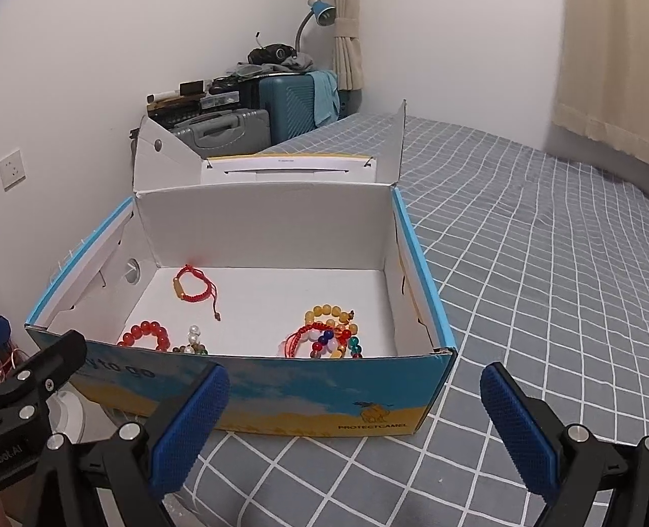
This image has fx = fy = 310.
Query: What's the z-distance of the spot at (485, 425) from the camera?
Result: The spot at (485, 425) appears at a camera distance of 8.6 inches.
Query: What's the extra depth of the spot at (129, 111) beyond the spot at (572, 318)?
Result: Relative to the spot at (572, 318), the spot at (129, 111) is further back by 18.7 inches.
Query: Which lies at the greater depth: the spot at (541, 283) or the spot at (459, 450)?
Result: Of the spot at (541, 283) and the spot at (459, 450), the camera is farther from the spot at (541, 283).
